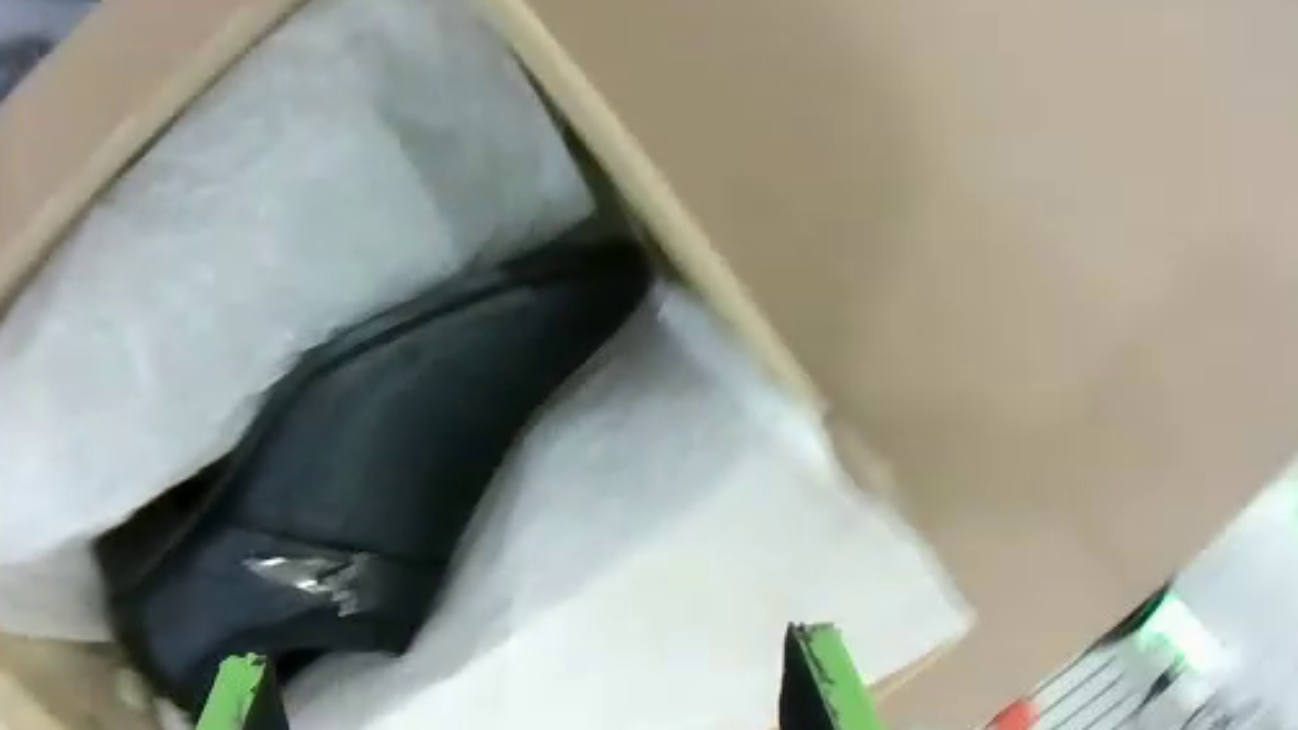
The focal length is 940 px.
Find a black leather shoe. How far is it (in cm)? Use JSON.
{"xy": [313, 542], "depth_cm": 33.3}
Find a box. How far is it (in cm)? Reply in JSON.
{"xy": [953, 39], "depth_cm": 37.1}
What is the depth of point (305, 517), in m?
0.330
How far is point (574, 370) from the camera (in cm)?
35.6
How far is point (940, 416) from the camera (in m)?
0.431
